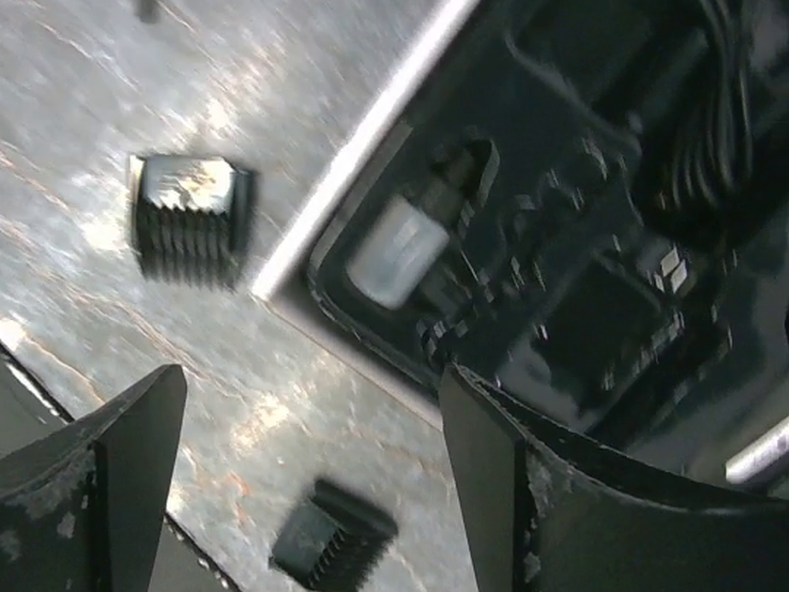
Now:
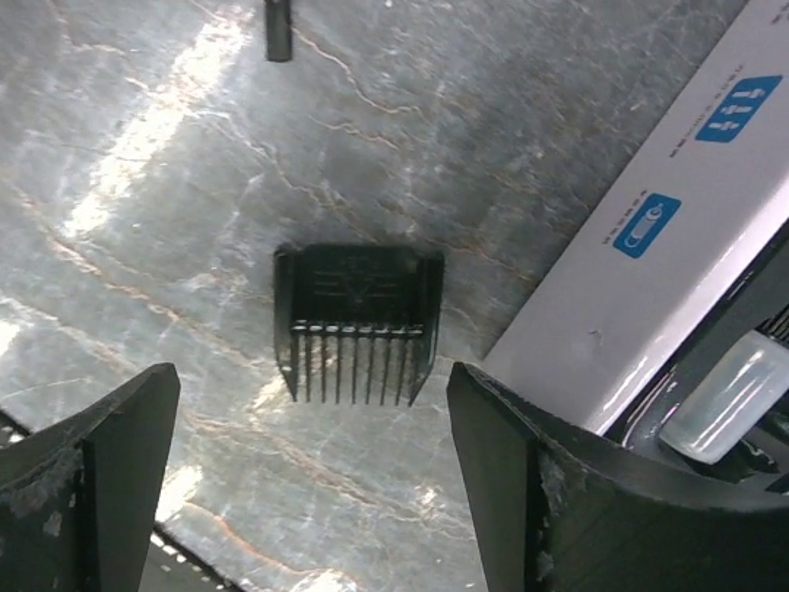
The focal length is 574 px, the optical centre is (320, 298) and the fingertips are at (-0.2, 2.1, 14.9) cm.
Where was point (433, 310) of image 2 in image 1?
[249, 215]
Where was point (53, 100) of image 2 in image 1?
out of view
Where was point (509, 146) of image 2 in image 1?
[306, 96]
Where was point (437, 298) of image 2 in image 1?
[252, 206]
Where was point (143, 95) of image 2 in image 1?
[54, 38]
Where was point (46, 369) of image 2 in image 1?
out of view
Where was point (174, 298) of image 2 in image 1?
[64, 191]
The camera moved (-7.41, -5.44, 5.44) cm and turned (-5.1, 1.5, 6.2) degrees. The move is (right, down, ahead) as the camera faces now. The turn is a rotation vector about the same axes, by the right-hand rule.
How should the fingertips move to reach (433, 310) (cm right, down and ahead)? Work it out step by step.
Same point in image 1: (249, 215)
Lens distortion: small
With the camera's turn undone = (249, 215) rotated by (5.1, -1.5, -6.2) degrees = (221, 171)
Parallax in x = 221 − 433 = -212 px
Pixels from centre = 221 − 320 = -99 px
Depth = (focal length × move right − pixels from centre × move ahead) / parallax = (574 × (-7.41) − (-99) × 5.44) / (-212) = (-4253.34 − (-538.56)) / (-212) = -3714.78 / (-212) = 17.5 cm
Right of the camera = (x − centre x) × depth / focal length = (433 − 320) × 17.5 / 574 = 3.4 cm
Down from the camera = (y − centre y) × depth / focal length = (310 − 298) × 17.5 / 574 = 0.4 cm
Offset = (right, down, depth) − fingertips = (3.4, 0.4, 17.5) − (-0.2, 2.1, 14.9) = (3.6, -1.7, 2.6) cm
Is that point where the fingertips would close? no
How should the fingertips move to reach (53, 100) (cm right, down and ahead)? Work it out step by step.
Same point in image 1: out of view, so can't triangulate
Depth ≈ 16.2 cm
Right of the camera = (x − centre x) × depth / focal length = (53 − 320) × 16.2 / 574 = -7.5 cm
Down from the camera = (y − centre y) × depth / focal length = (100 − 298) × 16.2 / 574 = -5.6 cm
Offset = (right, down, depth) − fingertips = (-7.5, -5.6, 16.2) − (-0.2, 2.1, 14.9) = (-7.3, -7.7, 1.3) cm
Is that point where the fingertips would close? no
